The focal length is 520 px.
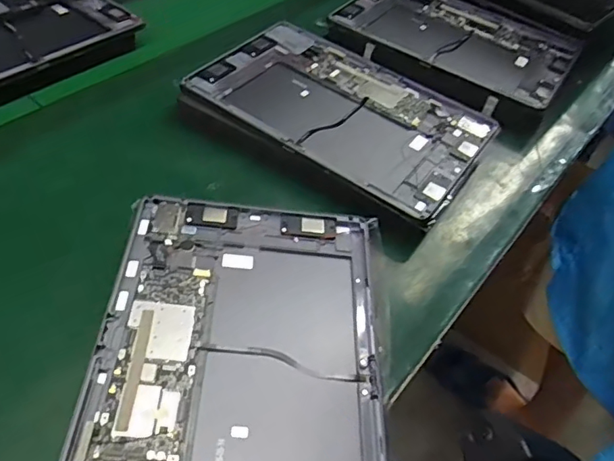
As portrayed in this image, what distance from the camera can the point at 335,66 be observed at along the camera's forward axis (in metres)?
0.518

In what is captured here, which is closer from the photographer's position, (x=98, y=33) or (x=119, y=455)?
(x=119, y=455)

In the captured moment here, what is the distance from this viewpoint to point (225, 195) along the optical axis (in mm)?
419

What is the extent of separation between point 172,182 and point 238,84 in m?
0.123

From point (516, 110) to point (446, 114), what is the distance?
0.260 ft

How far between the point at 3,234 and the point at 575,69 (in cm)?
57.8

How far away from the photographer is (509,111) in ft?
1.715

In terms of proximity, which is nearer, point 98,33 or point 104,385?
point 104,385

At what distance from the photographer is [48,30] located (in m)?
0.516

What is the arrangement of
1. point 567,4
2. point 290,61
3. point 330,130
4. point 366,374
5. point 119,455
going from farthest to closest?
1. point 567,4
2. point 290,61
3. point 330,130
4. point 366,374
5. point 119,455

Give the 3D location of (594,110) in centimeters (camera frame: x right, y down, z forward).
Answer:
(30.8, -12.9, 57.8)

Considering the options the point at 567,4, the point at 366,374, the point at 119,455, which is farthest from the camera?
the point at 567,4

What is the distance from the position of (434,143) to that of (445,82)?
112 mm

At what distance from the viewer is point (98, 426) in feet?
0.876

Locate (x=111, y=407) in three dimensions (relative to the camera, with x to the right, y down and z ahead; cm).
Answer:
(-10.5, 9.5, 27.5)

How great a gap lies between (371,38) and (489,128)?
16.6 cm

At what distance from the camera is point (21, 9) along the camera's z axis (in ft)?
1.763

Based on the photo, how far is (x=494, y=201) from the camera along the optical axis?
0.466 m

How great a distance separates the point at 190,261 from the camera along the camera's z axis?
34.7cm

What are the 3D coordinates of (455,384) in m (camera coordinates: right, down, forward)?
(0.327, 0.341, 1.163)

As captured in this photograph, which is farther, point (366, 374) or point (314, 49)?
point (314, 49)

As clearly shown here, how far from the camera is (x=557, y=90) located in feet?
1.787

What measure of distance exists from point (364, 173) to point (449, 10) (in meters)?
0.309
